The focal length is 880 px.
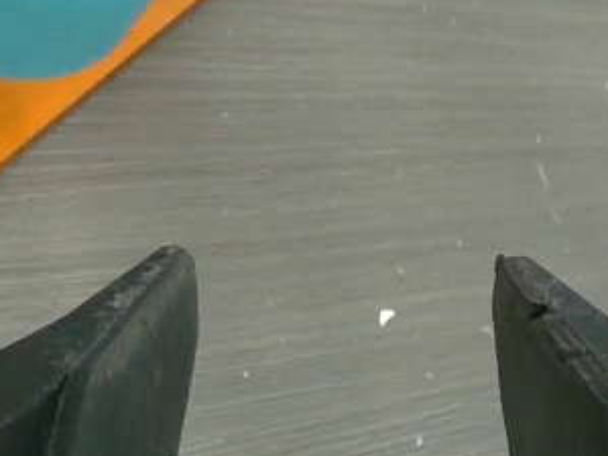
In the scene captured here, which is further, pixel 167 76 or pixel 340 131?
pixel 340 131

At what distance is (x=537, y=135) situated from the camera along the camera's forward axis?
0.544 meters

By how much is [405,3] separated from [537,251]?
6.72 inches

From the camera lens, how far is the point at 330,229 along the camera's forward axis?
0.455 meters

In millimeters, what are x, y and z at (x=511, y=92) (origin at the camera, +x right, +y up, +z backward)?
(132, 86, -546)

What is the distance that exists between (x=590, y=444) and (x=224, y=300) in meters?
0.337

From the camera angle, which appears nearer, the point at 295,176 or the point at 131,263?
the point at 131,263

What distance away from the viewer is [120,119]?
425mm

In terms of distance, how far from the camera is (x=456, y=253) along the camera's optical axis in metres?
0.485

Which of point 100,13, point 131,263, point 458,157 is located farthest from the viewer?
point 458,157

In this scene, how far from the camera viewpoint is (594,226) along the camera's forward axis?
1.764 ft

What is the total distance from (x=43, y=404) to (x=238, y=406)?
327 mm

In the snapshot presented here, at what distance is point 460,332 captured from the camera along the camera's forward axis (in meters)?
0.469

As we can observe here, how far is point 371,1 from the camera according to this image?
52.0 centimetres

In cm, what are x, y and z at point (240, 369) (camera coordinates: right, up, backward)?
(-2.8, -6.4, -41.0)

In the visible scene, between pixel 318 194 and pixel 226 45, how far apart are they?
93 mm

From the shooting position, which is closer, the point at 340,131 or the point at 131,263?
the point at 131,263

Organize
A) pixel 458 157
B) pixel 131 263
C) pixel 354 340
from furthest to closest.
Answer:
pixel 458 157, pixel 354 340, pixel 131 263

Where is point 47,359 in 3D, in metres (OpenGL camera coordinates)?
(-0.028, -0.014, -0.098)

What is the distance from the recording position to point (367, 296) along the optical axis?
45.2cm

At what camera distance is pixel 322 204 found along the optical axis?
45.8 centimetres

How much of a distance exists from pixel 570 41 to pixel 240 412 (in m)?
0.350

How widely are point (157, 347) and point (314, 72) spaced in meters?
0.378
